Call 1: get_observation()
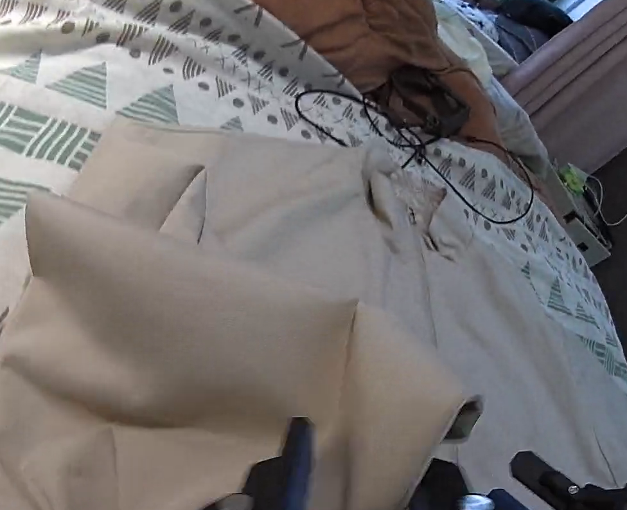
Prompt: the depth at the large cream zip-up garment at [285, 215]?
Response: ~33.2 cm

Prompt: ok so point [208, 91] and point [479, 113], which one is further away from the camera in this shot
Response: point [479, 113]

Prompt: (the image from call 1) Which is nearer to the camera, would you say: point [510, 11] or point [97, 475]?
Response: point [97, 475]

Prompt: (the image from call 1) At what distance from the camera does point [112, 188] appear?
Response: ~26.0 cm

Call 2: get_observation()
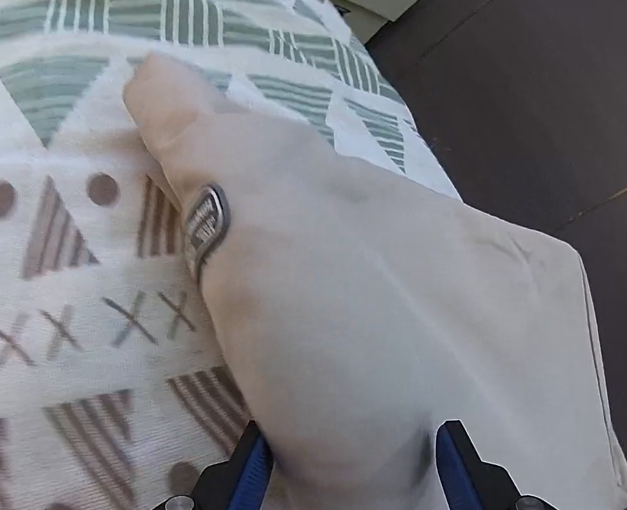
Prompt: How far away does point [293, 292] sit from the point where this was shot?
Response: ~12.1 cm

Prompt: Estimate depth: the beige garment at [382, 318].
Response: ~13.2 cm

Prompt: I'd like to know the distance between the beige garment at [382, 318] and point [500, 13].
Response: ~128.3 cm

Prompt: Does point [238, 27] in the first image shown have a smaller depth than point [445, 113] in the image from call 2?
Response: yes

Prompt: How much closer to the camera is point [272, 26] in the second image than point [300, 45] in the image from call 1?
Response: 18.0 cm

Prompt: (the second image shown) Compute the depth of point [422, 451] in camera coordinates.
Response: ~11.4 cm

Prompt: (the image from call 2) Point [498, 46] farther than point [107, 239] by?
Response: ~86.9 cm

